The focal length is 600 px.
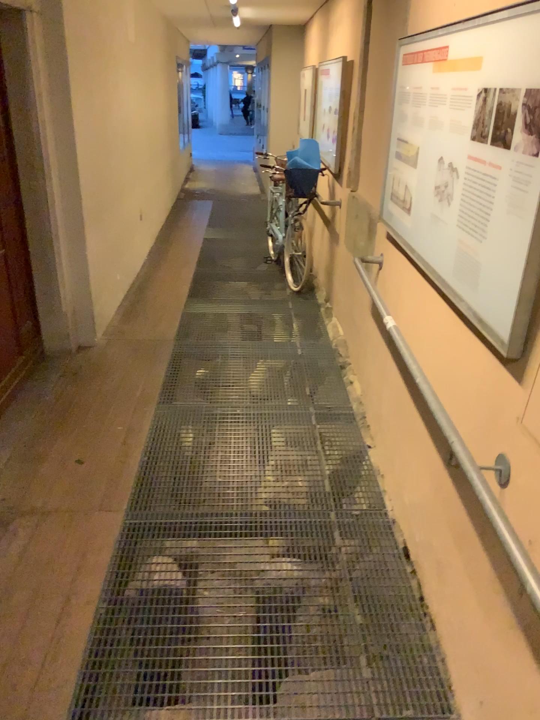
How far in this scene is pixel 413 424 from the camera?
8.15ft

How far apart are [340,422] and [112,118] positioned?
296cm

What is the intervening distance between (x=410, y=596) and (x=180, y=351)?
2532 millimetres

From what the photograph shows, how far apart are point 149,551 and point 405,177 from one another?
6.68 feet

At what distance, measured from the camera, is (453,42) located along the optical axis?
2.13 meters

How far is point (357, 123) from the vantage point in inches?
181

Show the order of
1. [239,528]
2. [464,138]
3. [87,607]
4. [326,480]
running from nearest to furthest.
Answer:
[464,138], [87,607], [239,528], [326,480]

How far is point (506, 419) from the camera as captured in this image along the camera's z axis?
171 centimetres

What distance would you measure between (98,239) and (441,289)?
2.92 meters

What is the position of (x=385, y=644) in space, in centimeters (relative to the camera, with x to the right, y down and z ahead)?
(41, 103, 210)

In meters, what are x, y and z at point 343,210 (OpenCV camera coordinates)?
(0.60, -1.14, 4.80)

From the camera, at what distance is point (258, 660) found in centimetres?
201

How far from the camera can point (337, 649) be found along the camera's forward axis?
6.84ft

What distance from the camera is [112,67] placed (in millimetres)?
4520

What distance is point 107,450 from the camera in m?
3.11

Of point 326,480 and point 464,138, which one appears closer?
point 464,138

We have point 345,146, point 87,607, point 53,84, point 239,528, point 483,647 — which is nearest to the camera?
point 483,647

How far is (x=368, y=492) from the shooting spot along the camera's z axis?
9.50 feet

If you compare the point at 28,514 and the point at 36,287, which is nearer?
the point at 28,514

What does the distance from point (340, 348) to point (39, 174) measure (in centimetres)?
236

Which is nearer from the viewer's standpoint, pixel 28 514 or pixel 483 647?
pixel 483 647

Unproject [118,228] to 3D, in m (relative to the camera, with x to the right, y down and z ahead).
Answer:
(-1.24, -1.03, 4.91)

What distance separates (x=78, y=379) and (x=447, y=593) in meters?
2.65
